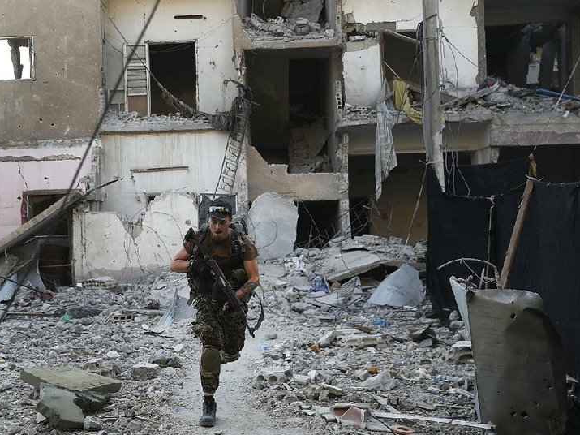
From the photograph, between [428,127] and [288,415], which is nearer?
[288,415]

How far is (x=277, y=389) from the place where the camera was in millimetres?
6332

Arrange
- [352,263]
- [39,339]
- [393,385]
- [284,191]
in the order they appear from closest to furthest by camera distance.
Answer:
[393,385] < [39,339] < [352,263] < [284,191]

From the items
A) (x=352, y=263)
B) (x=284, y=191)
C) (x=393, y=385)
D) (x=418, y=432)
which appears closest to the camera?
(x=418, y=432)

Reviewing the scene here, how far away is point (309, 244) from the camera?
17.8 meters

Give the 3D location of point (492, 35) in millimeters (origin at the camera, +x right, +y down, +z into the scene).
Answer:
(6293, -5651, 22254)

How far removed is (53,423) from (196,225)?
12.2 metres

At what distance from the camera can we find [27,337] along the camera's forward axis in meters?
9.91

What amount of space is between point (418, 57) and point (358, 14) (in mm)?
2433

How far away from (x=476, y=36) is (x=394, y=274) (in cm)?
868

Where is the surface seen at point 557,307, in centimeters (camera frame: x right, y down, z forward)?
(202, 68, 542)

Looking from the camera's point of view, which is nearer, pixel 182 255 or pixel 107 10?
pixel 182 255

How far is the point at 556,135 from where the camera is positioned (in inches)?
677

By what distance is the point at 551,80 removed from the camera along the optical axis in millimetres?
23896

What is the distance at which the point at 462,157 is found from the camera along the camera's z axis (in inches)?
793

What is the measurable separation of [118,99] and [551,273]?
15.1m

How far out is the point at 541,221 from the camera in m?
5.81

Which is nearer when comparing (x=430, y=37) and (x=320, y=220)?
(x=430, y=37)

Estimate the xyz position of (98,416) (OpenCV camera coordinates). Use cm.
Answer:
(-146, 152, 548)

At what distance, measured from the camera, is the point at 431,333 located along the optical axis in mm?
8735

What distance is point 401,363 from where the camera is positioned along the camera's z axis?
7.55 meters

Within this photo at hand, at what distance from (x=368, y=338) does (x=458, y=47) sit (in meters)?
11.6

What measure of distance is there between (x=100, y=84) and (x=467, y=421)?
614 inches
